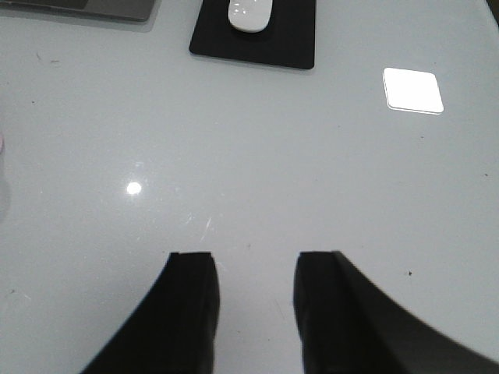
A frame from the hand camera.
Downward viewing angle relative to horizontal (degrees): 58
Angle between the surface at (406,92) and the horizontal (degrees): 0
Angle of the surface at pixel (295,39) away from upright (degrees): 90
